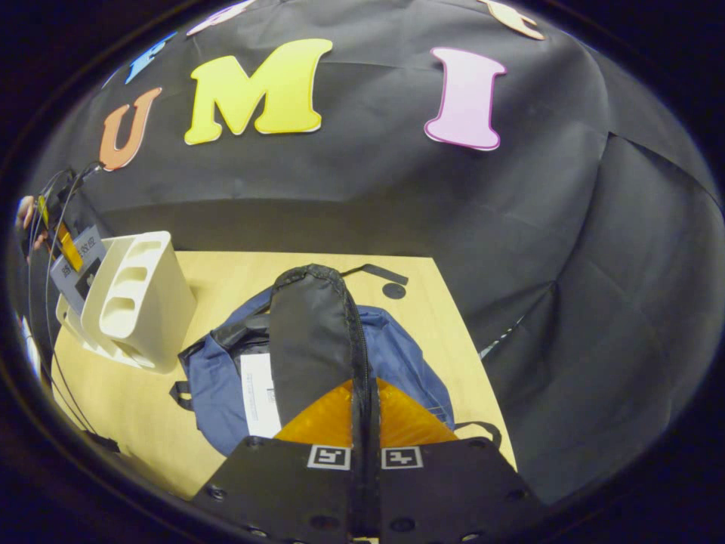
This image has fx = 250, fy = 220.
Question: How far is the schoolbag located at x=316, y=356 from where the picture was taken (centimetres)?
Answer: Approx. 16 centimetres

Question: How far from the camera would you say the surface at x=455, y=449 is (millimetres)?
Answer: Approx. 59 millimetres

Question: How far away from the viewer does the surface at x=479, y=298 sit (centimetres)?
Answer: Approx. 81 centimetres

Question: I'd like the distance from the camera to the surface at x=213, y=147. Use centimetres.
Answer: Approx. 47 centimetres

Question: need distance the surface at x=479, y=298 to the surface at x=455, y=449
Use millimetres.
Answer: Approx. 842 millimetres

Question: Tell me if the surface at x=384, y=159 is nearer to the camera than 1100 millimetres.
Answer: Yes

